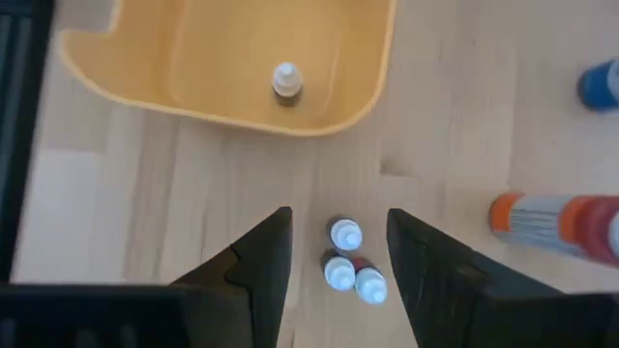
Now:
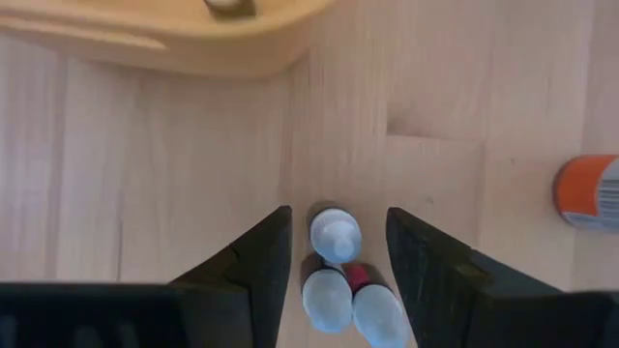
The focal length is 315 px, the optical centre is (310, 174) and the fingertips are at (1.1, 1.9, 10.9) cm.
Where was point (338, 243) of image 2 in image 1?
[348, 240]
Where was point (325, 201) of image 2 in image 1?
[340, 214]
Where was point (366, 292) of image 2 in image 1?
[364, 272]
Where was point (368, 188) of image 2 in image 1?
[368, 207]
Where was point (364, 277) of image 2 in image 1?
[364, 263]
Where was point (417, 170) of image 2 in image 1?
[399, 196]
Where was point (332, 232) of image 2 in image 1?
[344, 233]
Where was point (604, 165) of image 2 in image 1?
[515, 199]
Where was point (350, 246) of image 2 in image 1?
[356, 241]
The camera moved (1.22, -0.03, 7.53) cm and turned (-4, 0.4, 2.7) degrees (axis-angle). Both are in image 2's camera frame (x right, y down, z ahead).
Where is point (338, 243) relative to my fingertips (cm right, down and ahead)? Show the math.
Same point in image 1: (348, 240)
Lens distortion: small
With the camera's turn undone = (348, 240) rotated by (4, -0.4, -2.7) degrees = (348, 216)
Disparity in y = 216 − 243 = -27 px
Pixels from centre = 216 − 174 = 42 px
Depth = (focal length × move down − pixels from centre × move ahead) ÷ disparity = (315 × (-0.03) − 42 × 7.53) ÷ (-27) = (-9.45 − 316.26) ÷ (-27) = -325.71 ÷ (-27) = 12.1 cm
Right of the camera = (x − centre x) × depth ÷ focal length = (338 − 310) × 12.1 ÷ 315 = 1.1 cm
Down from the camera = (y − centre y) × depth ÷ focal length = (243 − 174) × 12.1 ÷ 315 = 2.7 cm
From the fingertips = (right, down, depth) − fingertips = (1.1, 2.7, 12.1) − (1.1, 1.9, 10.9) = (0.0, 0.8, 1.2) cm
Between the fingers? maybe
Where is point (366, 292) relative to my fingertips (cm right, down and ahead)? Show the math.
Same point in image 1: (364, 272)
Lens distortion: small
With the camera's turn undone = (364, 272) rotated by (4, -0.4, -2.7) degrees = (365, 246)
Disparity in y = 246 − 292 = -46 px
Pixels from centre = 246 − 174 = 72 px
Depth = (focal length × move down − pixels from centre × move ahead) ÷ disparity = (315 × (-0.03) − 72 × 7.53) ÷ (-46) = (-9.45 − 542.16) ÷ (-46) = -551.61 ÷ (-46) = 12.0 cm
Right of the camera = (x − centre x) × depth ÷ focal length = (366 − 310) × 12.0 ÷ 315 = 2.1 cm
Down from the camera = (y − centre y) × depth ÷ focal length = (292 − 174) × 12.0 ÷ 315 = 4.5 cm
From the fingertips = (right, down, depth) − fingertips = (2.1, 4.5, 12.0) − (1.1, 1.9, 10.9) = (1.0, 2.6, 1.1) cm
Between the fingers? no
